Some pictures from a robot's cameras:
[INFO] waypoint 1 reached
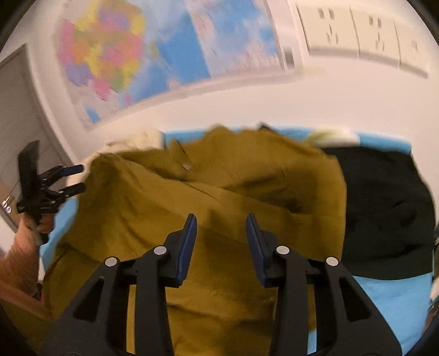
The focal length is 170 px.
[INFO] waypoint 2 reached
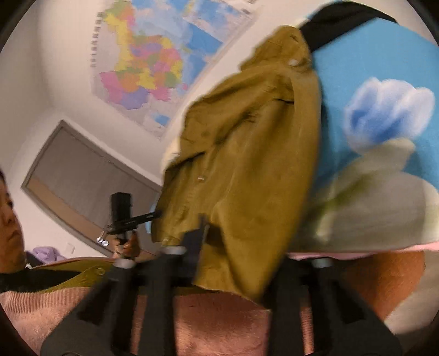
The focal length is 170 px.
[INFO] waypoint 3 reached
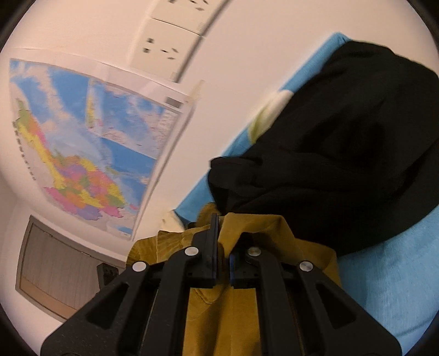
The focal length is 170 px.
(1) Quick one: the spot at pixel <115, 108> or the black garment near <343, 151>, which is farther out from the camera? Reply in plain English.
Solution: Looking at the black garment near <343, 151> and the spot at pixel <115, 108>, the one further back is the spot at pixel <115, 108>.
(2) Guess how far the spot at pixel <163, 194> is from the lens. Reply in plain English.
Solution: The spot at pixel <163, 194> has a depth from the camera of 50.1 cm.
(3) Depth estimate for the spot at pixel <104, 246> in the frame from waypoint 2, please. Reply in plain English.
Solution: The distance between the lens and the spot at pixel <104, 246> in the frame from waypoint 2 is 134.8 cm.
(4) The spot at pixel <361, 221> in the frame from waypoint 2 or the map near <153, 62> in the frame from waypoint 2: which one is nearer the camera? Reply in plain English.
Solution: The spot at pixel <361, 221> in the frame from waypoint 2 and the map near <153, 62> in the frame from waypoint 2 differ in depth, and the closer of them is the spot at pixel <361, 221> in the frame from waypoint 2.
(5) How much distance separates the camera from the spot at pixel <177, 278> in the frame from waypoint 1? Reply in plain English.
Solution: The spot at pixel <177, 278> in the frame from waypoint 1 has a depth from the camera of 6.3 cm.
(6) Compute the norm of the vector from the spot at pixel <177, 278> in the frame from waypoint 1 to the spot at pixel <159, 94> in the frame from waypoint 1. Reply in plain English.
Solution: Measured point to point, the spot at pixel <177, 278> in the frame from waypoint 1 and the spot at pixel <159, 94> in the frame from waypoint 1 are 41.6 cm apart.
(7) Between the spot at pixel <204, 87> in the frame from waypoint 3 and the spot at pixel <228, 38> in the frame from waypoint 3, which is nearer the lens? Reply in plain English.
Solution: Of the two, the spot at pixel <228, 38> in the frame from waypoint 3 and the spot at pixel <204, 87> in the frame from waypoint 3, the one nearest the camera is the spot at pixel <228, 38> in the frame from waypoint 3.
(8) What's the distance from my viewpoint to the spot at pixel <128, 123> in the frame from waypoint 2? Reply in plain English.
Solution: The z-distance from the camera to the spot at pixel <128, 123> in the frame from waypoint 2 is 104.4 cm.
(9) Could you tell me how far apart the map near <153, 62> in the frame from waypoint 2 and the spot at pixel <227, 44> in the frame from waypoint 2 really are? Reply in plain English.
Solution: In the real scene, the map near <153, 62> in the frame from waypoint 2 and the spot at pixel <227, 44> in the frame from waypoint 2 are separated by 35.0 cm, point to point.
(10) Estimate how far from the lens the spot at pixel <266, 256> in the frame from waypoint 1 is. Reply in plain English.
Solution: The distance from the camera to the spot at pixel <266, 256> in the frame from waypoint 1 comes out to 7.2 cm.
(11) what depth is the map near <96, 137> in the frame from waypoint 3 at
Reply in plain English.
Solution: The map near <96, 137> in the frame from waypoint 3 lies at roughly 32.3 cm from the camera.
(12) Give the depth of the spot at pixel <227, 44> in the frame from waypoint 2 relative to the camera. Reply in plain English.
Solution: The range from the camera to the spot at pixel <227, 44> in the frame from waypoint 2 is 45.0 cm.
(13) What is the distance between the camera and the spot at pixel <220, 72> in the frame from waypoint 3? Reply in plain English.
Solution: The camera is separated from the spot at pixel <220, 72> in the frame from waypoint 3 by 23.2 cm.
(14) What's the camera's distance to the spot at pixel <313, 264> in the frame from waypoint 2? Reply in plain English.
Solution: Measured from the camera, the spot at pixel <313, 264> in the frame from waypoint 2 is 6.7 cm away.
